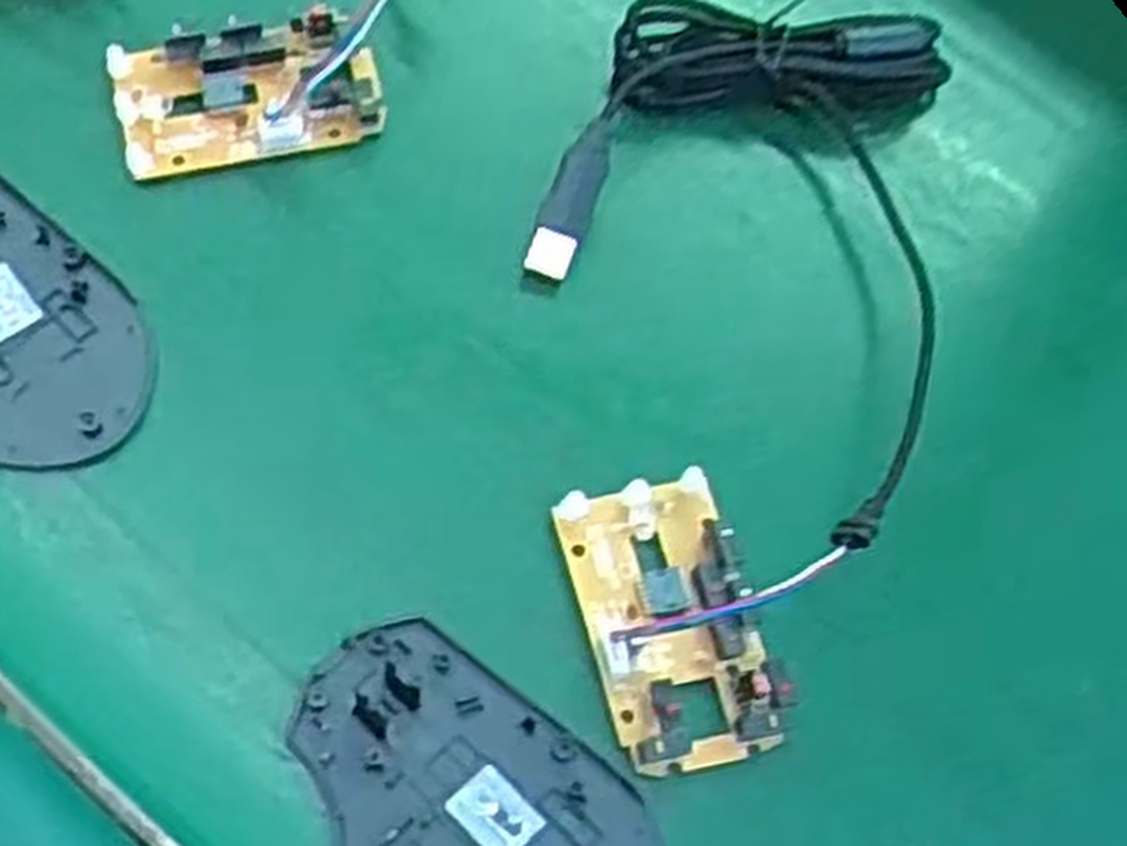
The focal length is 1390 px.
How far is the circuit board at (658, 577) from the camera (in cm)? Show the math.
Opposite edges: (633, 480), (718, 766)
Actual size ~ 7.9 cm
Size in pixels = sqrt((718 - 633)**2 + (766 - 480)**2) = 298 px
Depth = focal length * actual size / size in pixels = 1390 * 7.9 / 298 = 36.8 cm
